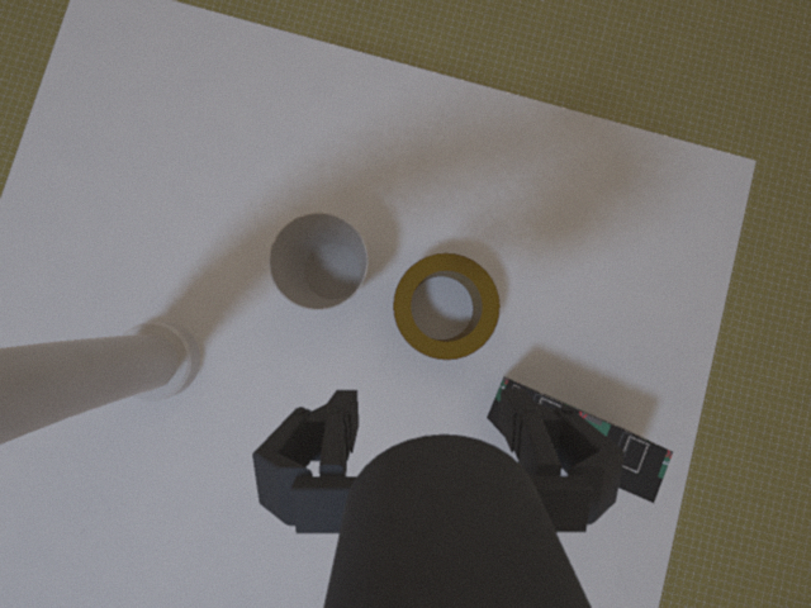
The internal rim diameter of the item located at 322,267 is 95 millimeters.
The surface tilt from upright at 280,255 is 10 deg.
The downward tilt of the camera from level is 87 deg.
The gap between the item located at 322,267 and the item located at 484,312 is 35 millimeters.
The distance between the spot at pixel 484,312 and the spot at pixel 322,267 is 196 millimeters.
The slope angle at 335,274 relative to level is 0 deg.
